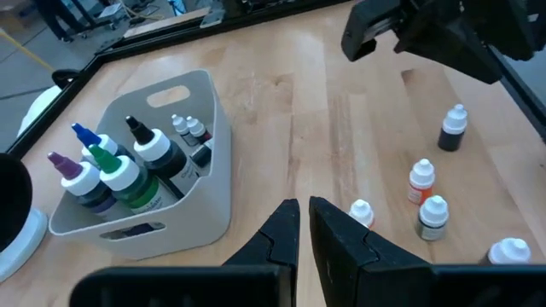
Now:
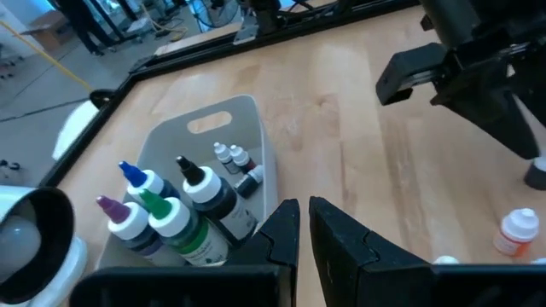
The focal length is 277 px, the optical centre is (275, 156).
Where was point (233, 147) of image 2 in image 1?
[189, 118]
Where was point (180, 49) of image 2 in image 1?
[148, 31]
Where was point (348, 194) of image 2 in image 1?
[293, 159]
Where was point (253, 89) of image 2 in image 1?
[217, 70]
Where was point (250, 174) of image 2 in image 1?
[205, 144]
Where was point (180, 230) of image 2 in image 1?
[129, 184]
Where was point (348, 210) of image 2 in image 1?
[292, 173]
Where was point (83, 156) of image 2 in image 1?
[45, 135]
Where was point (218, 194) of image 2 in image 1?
[167, 154]
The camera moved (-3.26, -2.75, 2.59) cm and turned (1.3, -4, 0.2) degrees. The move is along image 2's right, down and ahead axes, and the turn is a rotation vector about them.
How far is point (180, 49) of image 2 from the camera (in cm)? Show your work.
Same point in image 1: (148, 31)
Lens distortion: small
With the camera's turn undone = (148, 31) rotated by (-1.3, 4, -0.2) degrees = (171, 42)
Parallax in x = 171 − 180 = -9 px, too small to triangulate
Estimated depth ≈ 68.3 cm
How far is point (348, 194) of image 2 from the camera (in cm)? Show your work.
Same point in image 1: (293, 159)
Lens distortion: small
With the camera's turn undone = (293, 159) rotated by (-1.3, 4, -0.2) degrees = (313, 165)
Parallax in x = 313 − 348 = -35 px
Pixels from centre = 313 − 275 = 38 px
Depth = (focal length × move right − pixels from centre × move ahead) / parallax = (277 × (-3.26) − 38 × 2.59) / (-35) = (-903.02 − 98.42) / (-35) = -1001.44 / (-35) = 28.6 cm
